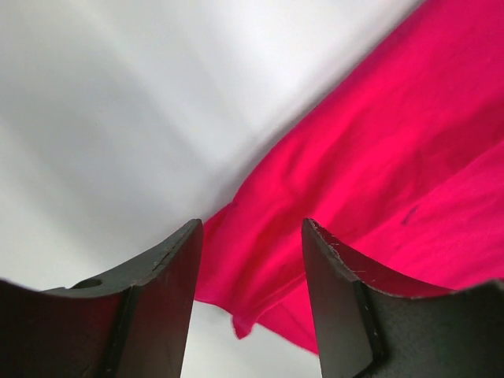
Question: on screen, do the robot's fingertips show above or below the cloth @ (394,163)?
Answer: In the image, the robot's fingertips are below the cloth @ (394,163).

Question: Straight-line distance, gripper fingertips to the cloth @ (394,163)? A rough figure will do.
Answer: Measured from the fingertips, the cloth @ (394,163) is 4 in away.

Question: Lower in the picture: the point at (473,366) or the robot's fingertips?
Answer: The point at (473,366) is lower in the picture.

